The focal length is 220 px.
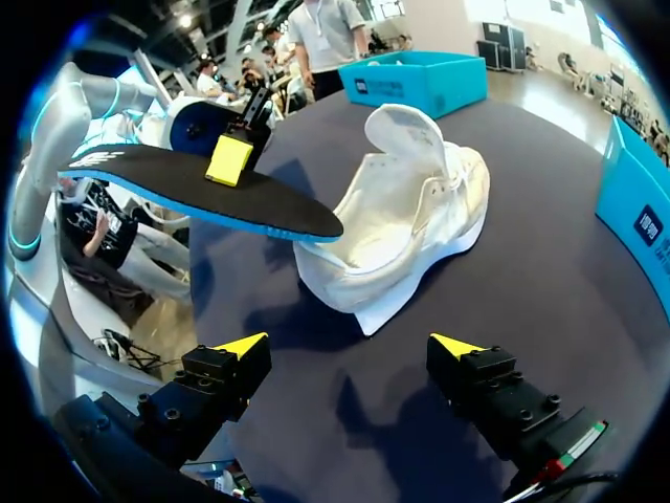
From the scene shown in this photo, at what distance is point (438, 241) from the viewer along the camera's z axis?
0.190 metres

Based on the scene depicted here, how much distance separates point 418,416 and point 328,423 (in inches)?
3.59

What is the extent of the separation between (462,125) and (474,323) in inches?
17.03

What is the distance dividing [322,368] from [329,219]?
6.28 inches

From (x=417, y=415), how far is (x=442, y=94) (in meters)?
0.591

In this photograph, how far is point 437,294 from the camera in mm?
223

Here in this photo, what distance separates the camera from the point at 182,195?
0.266 feet

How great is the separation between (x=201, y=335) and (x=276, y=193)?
29.7cm

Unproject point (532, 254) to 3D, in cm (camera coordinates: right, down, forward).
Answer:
(22.7, -0.4, 20.5)

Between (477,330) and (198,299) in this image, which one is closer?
(477,330)

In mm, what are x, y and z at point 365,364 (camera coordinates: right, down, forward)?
(17, 109, 207)

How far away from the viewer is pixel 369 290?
17.5cm

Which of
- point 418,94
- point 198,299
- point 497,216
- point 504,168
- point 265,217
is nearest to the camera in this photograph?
point 265,217

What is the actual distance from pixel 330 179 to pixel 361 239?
206mm

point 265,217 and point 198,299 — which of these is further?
point 198,299

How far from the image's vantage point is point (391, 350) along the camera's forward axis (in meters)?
0.207

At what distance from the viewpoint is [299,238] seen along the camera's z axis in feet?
0.380

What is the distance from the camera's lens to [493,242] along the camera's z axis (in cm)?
23.2

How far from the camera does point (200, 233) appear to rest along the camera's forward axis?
455 millimetres

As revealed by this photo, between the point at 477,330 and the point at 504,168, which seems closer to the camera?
the point at 477,330

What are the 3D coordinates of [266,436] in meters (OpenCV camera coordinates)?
(-0.098, 0.210, 0.181)

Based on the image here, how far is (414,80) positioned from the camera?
359mm

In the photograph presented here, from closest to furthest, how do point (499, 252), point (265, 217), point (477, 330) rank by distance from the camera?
1. point (265, 217)
2. point (477, 330)
3. point (499, 252)
